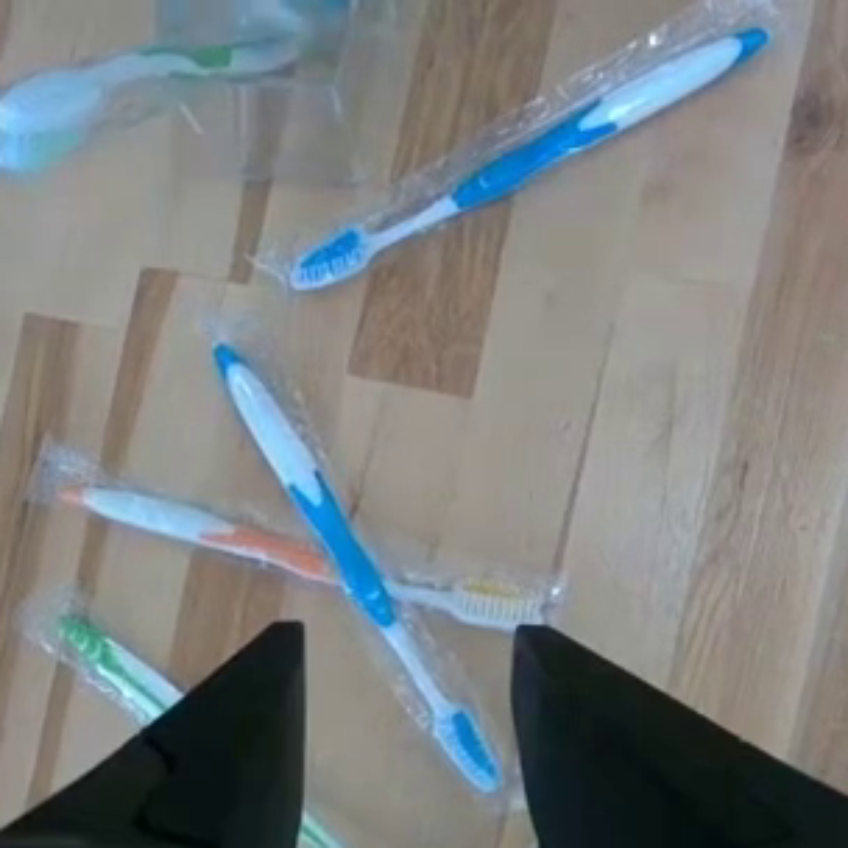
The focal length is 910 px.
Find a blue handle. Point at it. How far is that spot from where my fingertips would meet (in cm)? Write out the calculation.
Where the fingertips would meet: pixel (411, 660), depth: about 10.9 cm
Blue handle: pixel (567, 138), depth: about 31.8 cm
Ahead = object depth - fingertip depth = 31.8 - 10.9 = 20.9 cm
Right of the fingertips: about 7.5 cm
Down from the fingertips: about -14.8 cm
Straight-line distance = sqrt(ahead^2 + right^2 + down^2) = sqrt(20.9^2 + 7.5^2 + (-14.8)^2) = 26.7 cm
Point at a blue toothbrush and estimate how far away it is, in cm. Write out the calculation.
Location: (456, 735)
Edges: (219, 343), (493, 791)
Size in the image = sqrt((493 - 219)^2 + (791 - 343)^2) = 525 px
True size: about 19.1 cm
Depth = focal length * true size / size in the image = 910 * 19.1 / 525 = 33.1 cm
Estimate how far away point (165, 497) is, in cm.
34.5
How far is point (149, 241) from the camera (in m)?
0.349
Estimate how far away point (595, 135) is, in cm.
31.7
